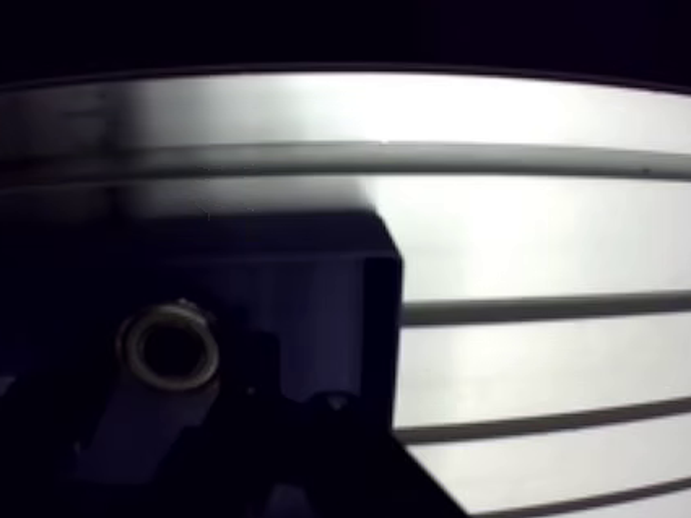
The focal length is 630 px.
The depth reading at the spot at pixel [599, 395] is 21.8 cm.
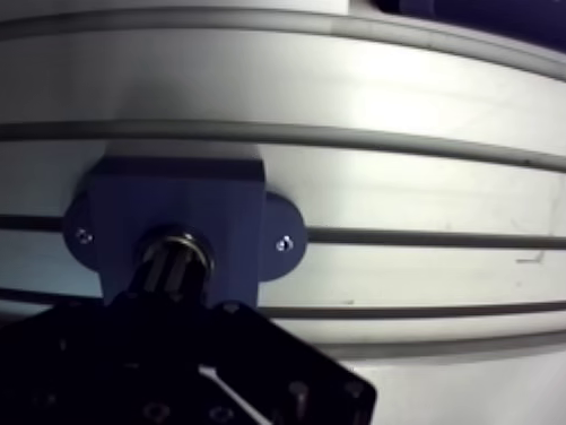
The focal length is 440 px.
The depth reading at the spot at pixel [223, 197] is 17.4 cm.
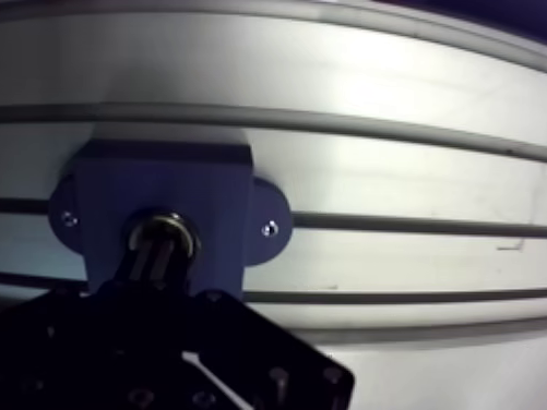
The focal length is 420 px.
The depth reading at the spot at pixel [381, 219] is 21.7 cm.
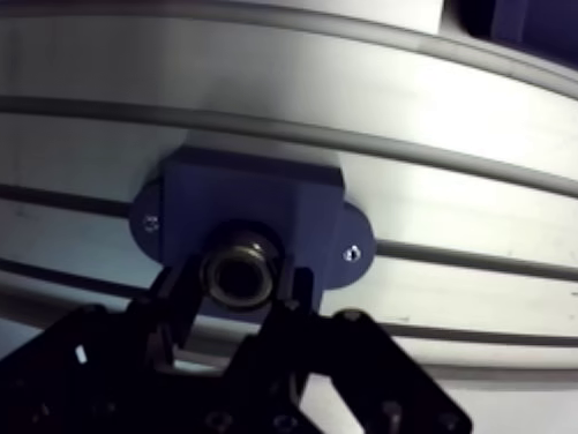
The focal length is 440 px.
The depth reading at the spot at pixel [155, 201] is 20.0 cm.
